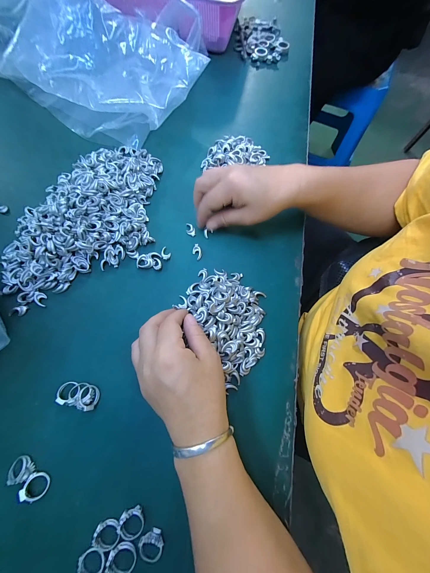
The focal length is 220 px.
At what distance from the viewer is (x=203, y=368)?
0.624 ft

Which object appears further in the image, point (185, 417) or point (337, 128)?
point (337, 128)

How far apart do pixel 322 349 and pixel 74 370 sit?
270mm

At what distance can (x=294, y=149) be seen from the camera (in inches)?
14.40

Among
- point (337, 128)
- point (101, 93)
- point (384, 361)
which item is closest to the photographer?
point (384, 361)

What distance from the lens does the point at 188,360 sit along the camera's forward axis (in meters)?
0.187

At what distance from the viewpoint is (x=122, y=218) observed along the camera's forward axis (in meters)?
0.294

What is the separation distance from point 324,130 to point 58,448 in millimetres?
1704

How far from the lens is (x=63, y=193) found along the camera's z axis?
0.296 meters

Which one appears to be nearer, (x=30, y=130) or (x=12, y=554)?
(x=12, y=554)

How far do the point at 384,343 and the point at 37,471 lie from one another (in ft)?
1.085

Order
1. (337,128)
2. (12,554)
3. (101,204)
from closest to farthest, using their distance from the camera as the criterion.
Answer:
1. (12,554)
2. (101,204)
3. (337,128)

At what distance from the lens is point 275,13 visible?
19.32 inches

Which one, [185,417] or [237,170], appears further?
[237,170]

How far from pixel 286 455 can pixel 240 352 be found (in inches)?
4.39

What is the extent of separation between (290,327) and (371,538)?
0.172 metres

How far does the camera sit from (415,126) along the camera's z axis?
1.452 meters

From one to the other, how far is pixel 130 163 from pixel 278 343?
0.329 meters

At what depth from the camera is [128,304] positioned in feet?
0.888

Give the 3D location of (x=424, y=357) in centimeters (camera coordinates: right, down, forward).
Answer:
(12.8, 4.3, 13.1)

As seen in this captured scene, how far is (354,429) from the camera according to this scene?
15.2cm

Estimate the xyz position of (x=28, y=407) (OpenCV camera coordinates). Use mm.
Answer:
(-196, 128, 227)

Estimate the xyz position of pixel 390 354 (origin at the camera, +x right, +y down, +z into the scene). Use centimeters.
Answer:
(12.7, 4.9, 15.7)
